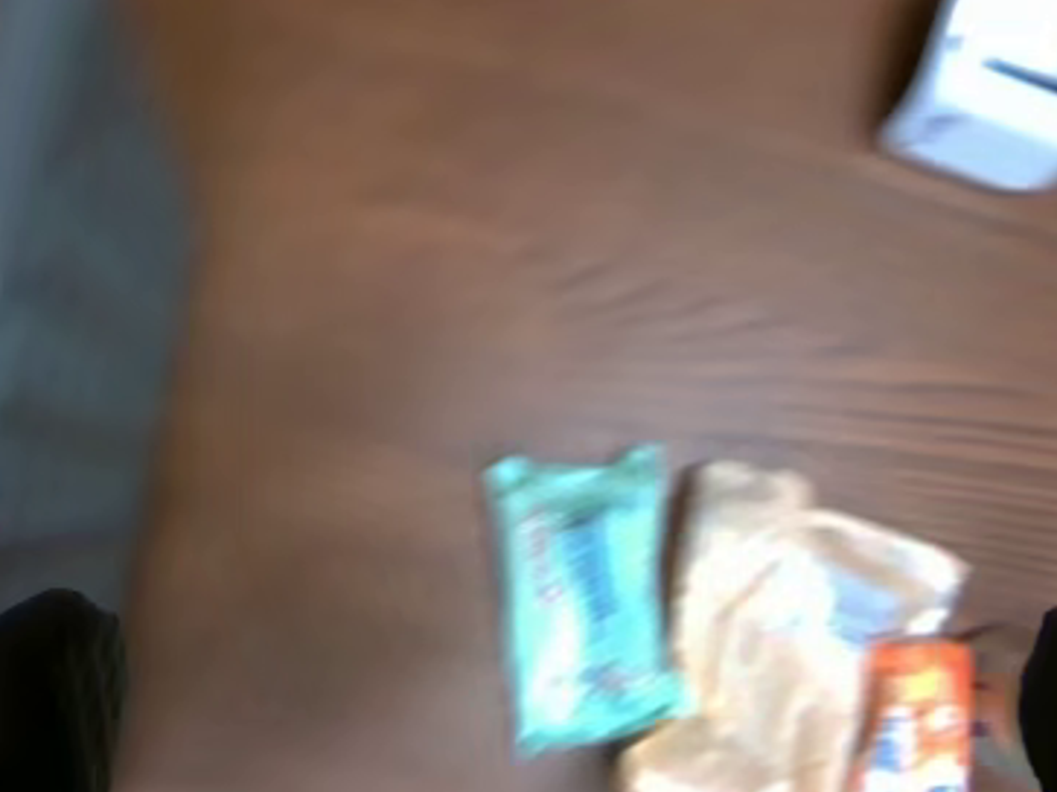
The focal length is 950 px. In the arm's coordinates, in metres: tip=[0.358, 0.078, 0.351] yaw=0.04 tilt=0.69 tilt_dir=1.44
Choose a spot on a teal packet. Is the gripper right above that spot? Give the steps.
Teal packet: pixel (598, 688)
Going straight down, the gripper lands at: (451, 555)
Offset right in the picture ~ 0.066 m
Offset up in the picture ~ -0.057 m
Picture right, in the arm's axes = (cos(yaw), sin(yaw)) = (cos(0.04), sin(0.04)) = (0.999, 0.040)
Picture up, in the arm's axes = (-sin(yaw), cos(yaw)) = (-0.040, 0.999)
Move = offset right * picture right + offset up * picture up = 0.066 * (0.999, 0.040) + (-0.057) * (-0.040, 0.999) = (0.068, -0.054) m
Goal = tip + move = (0.358, 0.078) + (0.068, -0.054) = (0.426, 0.024) m
Distance to move = sqrt(0.068**2 + (-0.054)**2) = 0.087 m
Lined up (within 0.02 m)? 0.087 >= 0.02, so no
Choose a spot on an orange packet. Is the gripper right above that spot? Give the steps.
Orange packet: pixel (907, 787)
Going straight down, the gripper lands at: (451, 555)
Offset right in the picture ~ 0.196 m
Offset up in the picture ~ -0.095 m
Picture right, in the arm's axes = (cos(yaw), sin(yaw)) = (cos(0.04), sin(0.04)) = (0.999, 0.040)
Picture up, in the arm's axes = (-sin(yaw), cos(yaw)) = (-0.040, 0.999)
Move = offset right * picture right + offset up * picture up = 0.196 * (0.999, 0.040) + (-0.095) * (-0.040, 0.999) = (0.200, -0.087) m
Goal = tip + move = (0.358, 0.078) + (0.200, -0.087) = (0.558, -0.009) m
Distance to move = sqrt(0.200**2 + (-0.087)**2) = 0.218 m
Lined up (within 0.02 m)? 0.218 >= 0.02, so no
